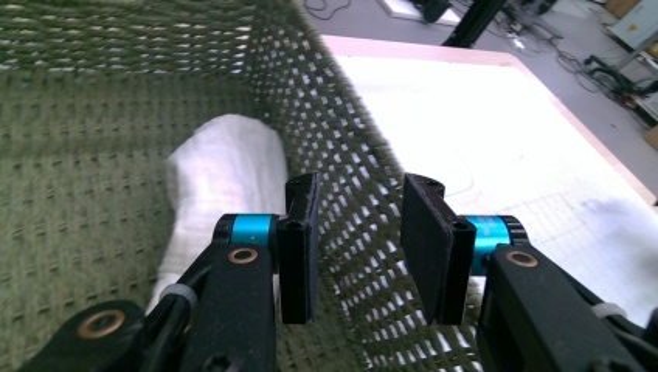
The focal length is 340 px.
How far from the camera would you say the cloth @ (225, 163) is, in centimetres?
20.9
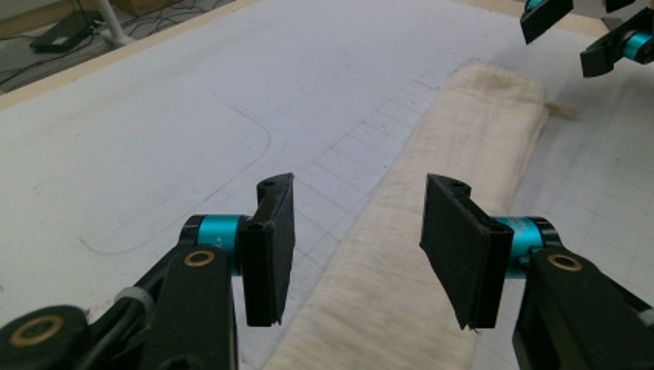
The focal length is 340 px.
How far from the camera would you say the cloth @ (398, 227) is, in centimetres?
19.9
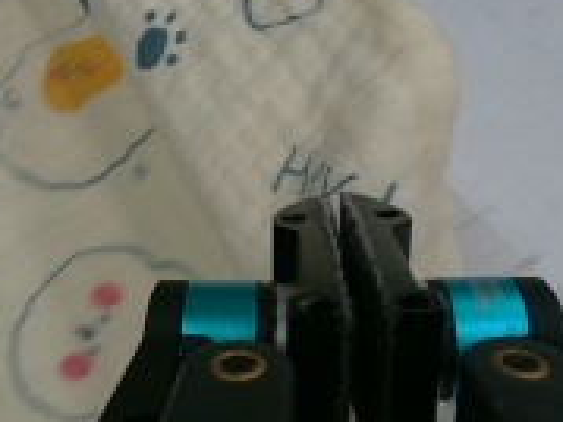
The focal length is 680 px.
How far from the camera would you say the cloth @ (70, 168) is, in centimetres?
22.1
